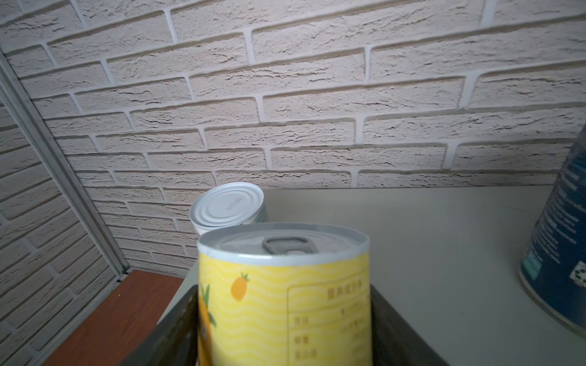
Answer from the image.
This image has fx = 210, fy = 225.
From the viewpoint of this photo, the surface at (79, 97) is 470 mm away.
The distance from the camera to the surface at (353, 185) is 403 mm.
In this image, the depth of the surface at (181, 53) is roughly 364 mm.
In terms of distance to the camera, between the surface at (237, 116) and the surface at (285, 31) the larger belongs to the surface at (237, 116).
Of the surface at (314, 69) and the surface at (147, 85), the more distant from the viewpoint is the surface at (147, 85).
